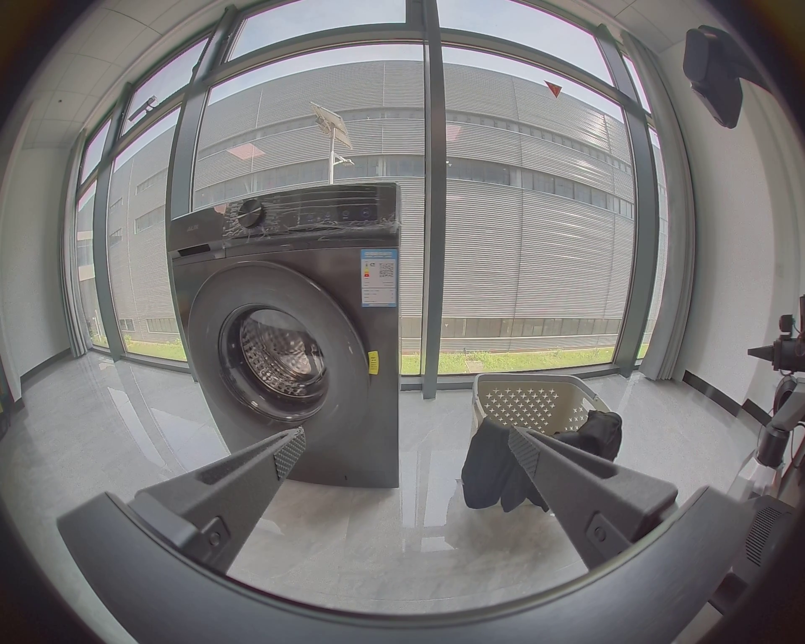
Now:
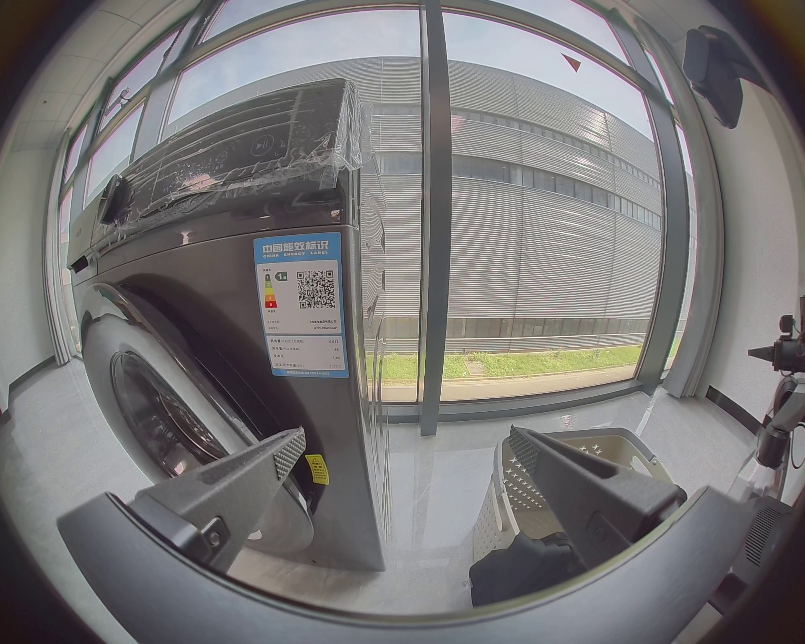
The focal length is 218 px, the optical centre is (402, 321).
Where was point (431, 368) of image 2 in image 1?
[431, 341]
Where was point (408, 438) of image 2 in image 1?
[413, 400]
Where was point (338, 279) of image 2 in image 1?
[395, 266]
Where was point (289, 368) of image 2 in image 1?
[370, 303]
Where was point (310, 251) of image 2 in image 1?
[384, 255]
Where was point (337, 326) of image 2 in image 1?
[393, 284]
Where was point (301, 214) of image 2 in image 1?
[382, 241]
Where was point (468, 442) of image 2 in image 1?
[461, 404]
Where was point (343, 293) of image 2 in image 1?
[396, 272]
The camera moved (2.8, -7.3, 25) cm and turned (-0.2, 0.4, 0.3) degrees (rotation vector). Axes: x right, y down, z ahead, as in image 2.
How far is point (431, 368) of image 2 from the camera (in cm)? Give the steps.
In image 1: (431, 341)
Lens distortion: small
Corrected for the turn = (431, 341) rotated by (0.2, -0.4, -0.3) degrees = (430, 340)
Parallax in y = 340 - 368 = -28 px
Pixels from centre = 340 - 321 = 19 px
Depth = (focal length × move down - pixels from centre × move ahead) / parallax = (218 × (-7.3) - 19 × 25) / (-28) = (-1591.4 - 475) / (-28) = -2066.4 / (-28) = 73.8 cm
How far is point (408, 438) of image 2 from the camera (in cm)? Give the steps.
In image 1: (413, 400)
Lens distortion: too large to triangulate
Estimated depth ≈ 82.0 cm
